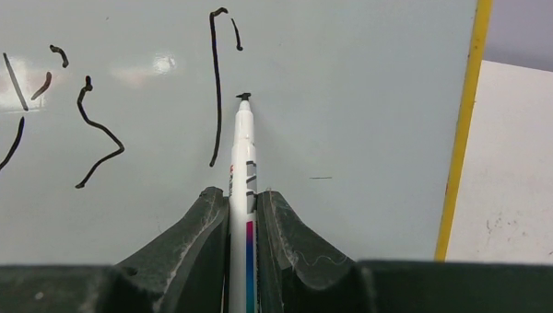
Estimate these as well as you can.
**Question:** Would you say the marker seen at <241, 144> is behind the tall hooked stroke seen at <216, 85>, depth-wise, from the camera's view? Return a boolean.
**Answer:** False

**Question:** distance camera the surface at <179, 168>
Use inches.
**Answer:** Approx. 7.9 in

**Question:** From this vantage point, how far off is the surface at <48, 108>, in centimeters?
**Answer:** Approx. 17.9 cm

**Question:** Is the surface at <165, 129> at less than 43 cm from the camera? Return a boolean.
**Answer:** True

